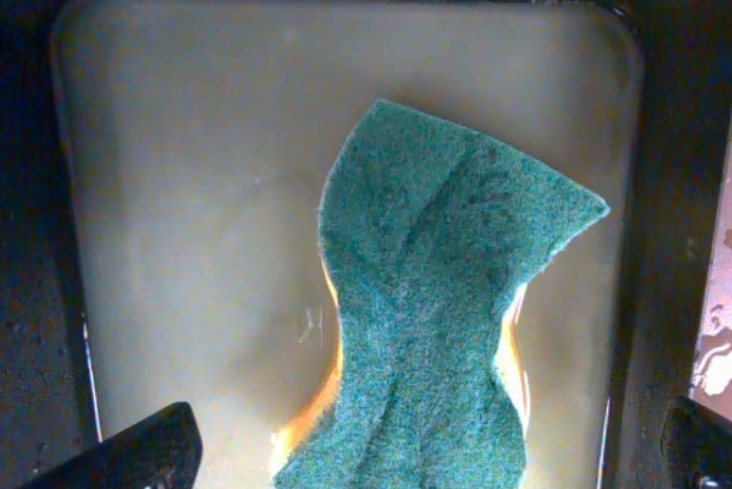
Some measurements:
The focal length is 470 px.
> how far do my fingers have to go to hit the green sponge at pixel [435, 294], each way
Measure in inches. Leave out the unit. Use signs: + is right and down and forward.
[+0.1, -0.3, +1.5]
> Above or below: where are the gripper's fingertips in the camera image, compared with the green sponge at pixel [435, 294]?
below
